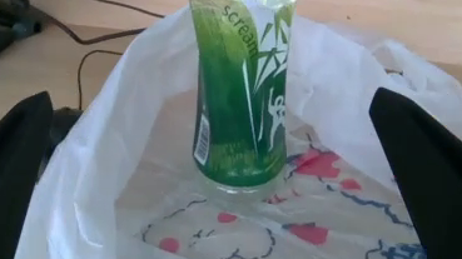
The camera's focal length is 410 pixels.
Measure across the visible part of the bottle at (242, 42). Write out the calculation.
Actual span: about 5.3 cm
Endpoints: (198, 40), (288, 46)
Span in the image = sqrt((288 - 198)^2 + (46 - 40)^2) = 90 px
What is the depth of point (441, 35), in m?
0.459
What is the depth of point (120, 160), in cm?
27.9
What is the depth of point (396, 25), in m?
0.471
